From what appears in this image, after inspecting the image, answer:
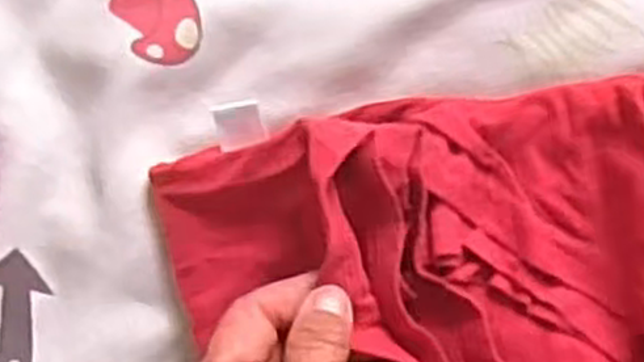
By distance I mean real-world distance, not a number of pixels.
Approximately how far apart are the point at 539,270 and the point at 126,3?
20.7cm

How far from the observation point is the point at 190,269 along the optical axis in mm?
421

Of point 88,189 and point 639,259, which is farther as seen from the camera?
point 88,189

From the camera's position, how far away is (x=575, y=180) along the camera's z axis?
1.297ft

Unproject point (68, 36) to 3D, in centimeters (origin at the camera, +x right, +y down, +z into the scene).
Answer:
(-10.9, -6.3, 44.5)

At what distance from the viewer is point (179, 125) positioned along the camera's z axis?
433 mm

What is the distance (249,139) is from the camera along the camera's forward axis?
1.338 ft

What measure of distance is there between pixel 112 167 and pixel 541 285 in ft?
0.616

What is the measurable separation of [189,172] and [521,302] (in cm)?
14.3

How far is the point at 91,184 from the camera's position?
1.470ft

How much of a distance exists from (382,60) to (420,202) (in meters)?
0.062

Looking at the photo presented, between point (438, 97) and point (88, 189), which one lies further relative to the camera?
point (88, 189)

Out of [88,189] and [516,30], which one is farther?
[88,189]

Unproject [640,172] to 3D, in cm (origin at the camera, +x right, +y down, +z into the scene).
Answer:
(11.9, -0.3, 37.6)

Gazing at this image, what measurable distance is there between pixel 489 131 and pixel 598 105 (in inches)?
1.70

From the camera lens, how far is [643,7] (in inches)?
15.53

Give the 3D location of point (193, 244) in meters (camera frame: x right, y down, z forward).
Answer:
(-0.052, 0.026, 0.418)

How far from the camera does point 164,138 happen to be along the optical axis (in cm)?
43.5

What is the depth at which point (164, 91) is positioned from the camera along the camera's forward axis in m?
0.434

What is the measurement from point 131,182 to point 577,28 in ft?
0.645

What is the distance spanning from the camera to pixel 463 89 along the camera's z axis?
0.411 metres
